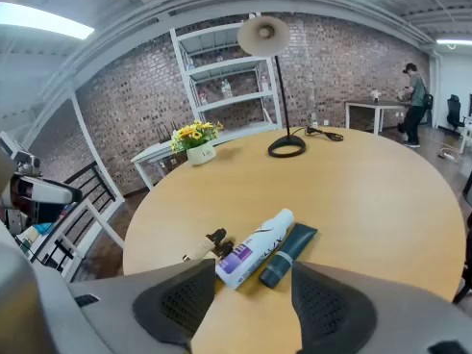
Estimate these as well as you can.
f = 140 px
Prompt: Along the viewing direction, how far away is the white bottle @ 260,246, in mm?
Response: Depth: 186 mm.

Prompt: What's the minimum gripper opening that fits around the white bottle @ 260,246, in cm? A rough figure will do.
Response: Roughly 4 cm.

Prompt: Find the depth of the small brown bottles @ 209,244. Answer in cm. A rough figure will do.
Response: 21 cm, roughly.

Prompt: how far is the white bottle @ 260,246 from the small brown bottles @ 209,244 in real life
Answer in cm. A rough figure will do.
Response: Looks like 8 cm.

